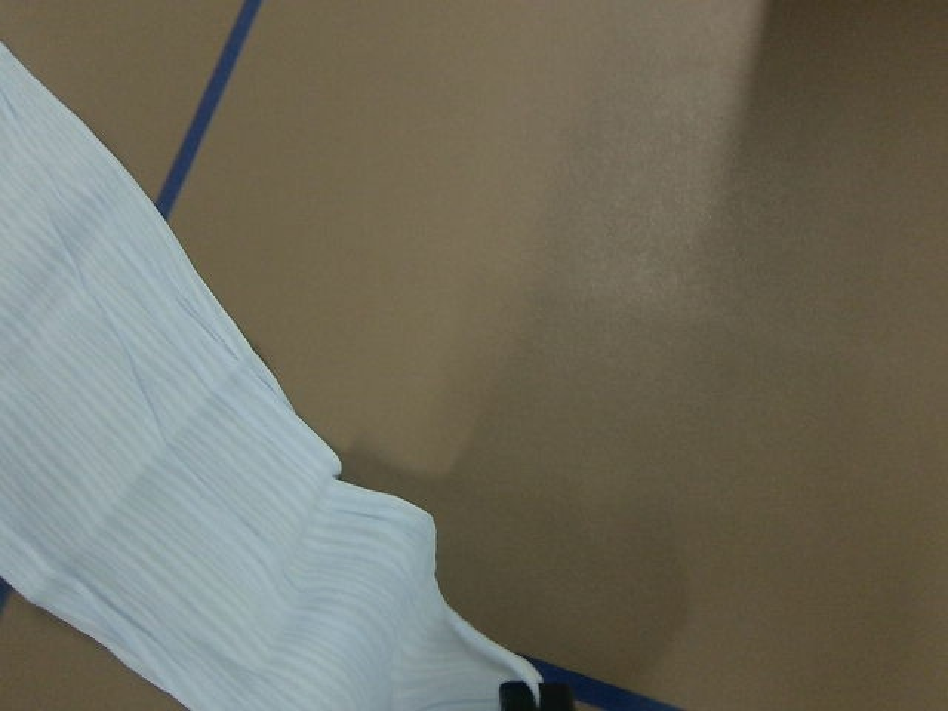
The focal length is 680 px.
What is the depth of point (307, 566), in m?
0.286
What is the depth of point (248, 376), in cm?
31.4
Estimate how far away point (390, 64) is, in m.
0.347
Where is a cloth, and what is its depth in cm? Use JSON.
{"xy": [179, 519], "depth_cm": 29.7}
